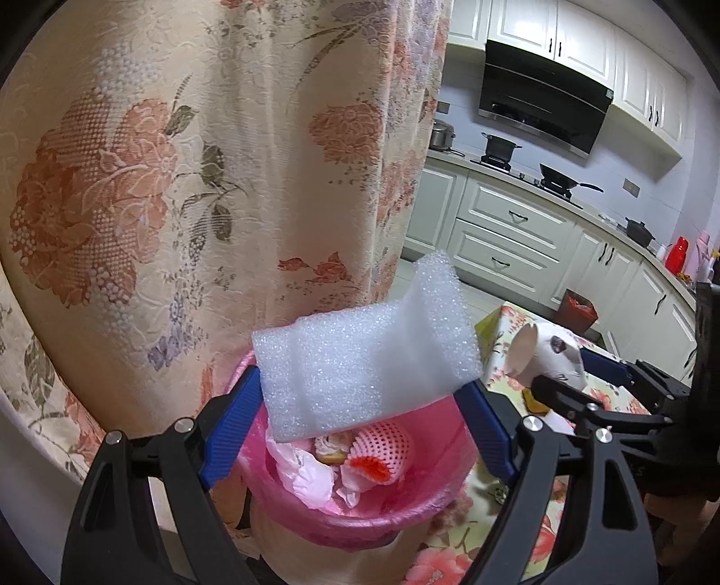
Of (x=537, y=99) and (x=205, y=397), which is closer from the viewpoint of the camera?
(x=205, y=397)

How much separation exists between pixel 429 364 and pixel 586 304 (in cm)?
190.0

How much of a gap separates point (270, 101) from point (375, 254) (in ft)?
1.168

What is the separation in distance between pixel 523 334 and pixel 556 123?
2089mm

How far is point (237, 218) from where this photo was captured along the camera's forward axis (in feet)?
0.644

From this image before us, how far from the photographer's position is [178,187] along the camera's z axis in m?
0.126

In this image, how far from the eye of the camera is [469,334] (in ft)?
0.339

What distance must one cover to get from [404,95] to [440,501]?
0.483 m

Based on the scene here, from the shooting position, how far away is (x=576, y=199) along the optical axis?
4.784 feet

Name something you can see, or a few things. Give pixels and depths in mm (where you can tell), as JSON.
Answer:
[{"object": "pink-lined trash bin", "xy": [360, 509], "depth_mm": 300}, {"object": "pink foam fruit net", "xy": [383, 452]}, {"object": "flowered curtain", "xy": [203, 180], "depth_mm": 152}]

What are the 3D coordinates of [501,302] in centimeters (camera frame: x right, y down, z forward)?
(96.9, 3.8, 169.5)

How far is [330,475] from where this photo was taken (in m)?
0.317

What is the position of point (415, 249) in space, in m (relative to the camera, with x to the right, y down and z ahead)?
(0.394, -0.326, 1.860)

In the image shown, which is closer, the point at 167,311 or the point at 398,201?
the point at 167,311

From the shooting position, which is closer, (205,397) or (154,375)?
(154,375)

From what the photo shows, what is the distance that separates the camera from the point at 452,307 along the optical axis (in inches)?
4.21

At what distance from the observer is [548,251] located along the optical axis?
4.634 ft

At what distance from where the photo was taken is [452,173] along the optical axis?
149.5 cm
